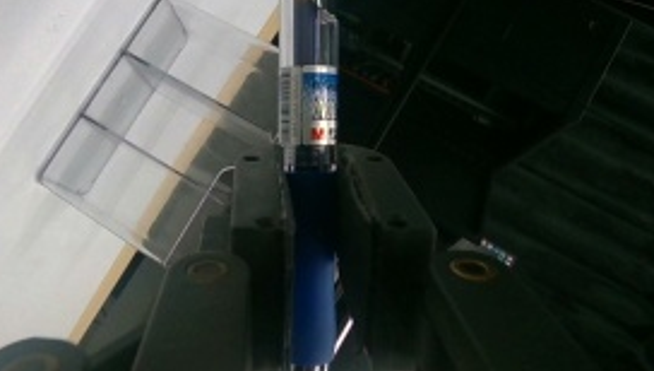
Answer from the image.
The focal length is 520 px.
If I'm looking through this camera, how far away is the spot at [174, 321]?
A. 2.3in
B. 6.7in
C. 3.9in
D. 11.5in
A
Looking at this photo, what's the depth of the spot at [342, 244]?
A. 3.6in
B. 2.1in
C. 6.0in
A
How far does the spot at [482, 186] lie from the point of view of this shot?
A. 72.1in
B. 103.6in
B
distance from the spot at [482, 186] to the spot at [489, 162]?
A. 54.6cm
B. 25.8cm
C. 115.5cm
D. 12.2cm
D
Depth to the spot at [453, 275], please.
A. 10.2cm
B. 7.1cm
B
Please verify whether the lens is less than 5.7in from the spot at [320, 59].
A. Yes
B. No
A
